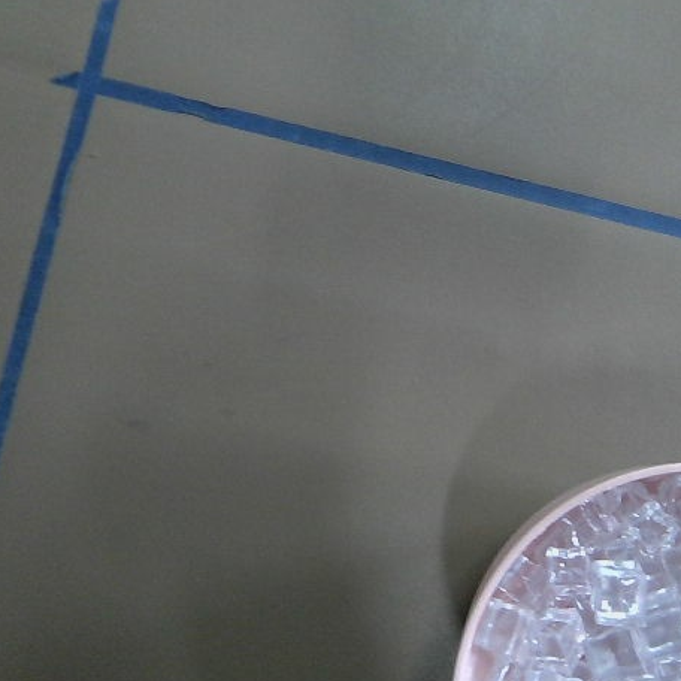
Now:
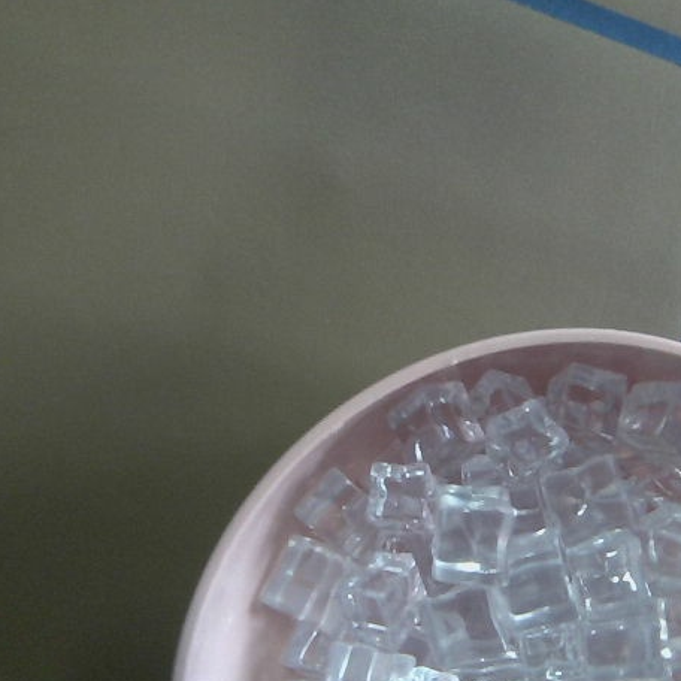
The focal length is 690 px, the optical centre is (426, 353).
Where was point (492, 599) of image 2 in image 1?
[634, 637]
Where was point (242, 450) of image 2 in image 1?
[442, 538]
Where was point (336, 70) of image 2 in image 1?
[493, 277]
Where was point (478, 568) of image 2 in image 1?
[625, 615]
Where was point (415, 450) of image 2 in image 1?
[573, 537]
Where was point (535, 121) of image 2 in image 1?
[631, 298]
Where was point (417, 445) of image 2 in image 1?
[574, 534]
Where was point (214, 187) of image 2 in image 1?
[417, 361]
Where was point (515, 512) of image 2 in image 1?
[647, 578]
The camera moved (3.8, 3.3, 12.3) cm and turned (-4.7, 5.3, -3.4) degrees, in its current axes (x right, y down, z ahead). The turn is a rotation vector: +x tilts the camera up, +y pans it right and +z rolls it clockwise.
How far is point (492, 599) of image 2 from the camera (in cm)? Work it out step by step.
Same point in image 1: (634, 637)
Lens distortion: small
Without the rotation = (634, 637) rotated by (4.7, -5.3, 3.4) degrees = (546, 577)
Disparity in x = 546 - 492 = 54 px
Pixels from centre = 546 - 426 = 120 px
Depth = (focal length * move right - pixels from centre * move ahead) / disparity = (690 * 3.8 - 120 * 12.3) / 54 = (2622 - 1476) / 54 = 1146 / 54 = 21.2 cm
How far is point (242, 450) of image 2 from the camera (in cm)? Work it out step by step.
Same point in image 1: (442, 538)
Lens distortion: small
Without the rotation = (442, 538) rotated by (4.7, -5.3, 3.4) degrees = (369, 478)
Disparity in x = 369 - 242 = 127 px
Pixels from centre = 369 - 426 = -57 px
Depth = (focal length * move right - pixels from centre * move ahead) / disparity = (690 * 3.8 - (-57) * 12.3) / 127 = (2622 - (-701.1)) / 127 = 3323.1 / 127 = 26.2 cm
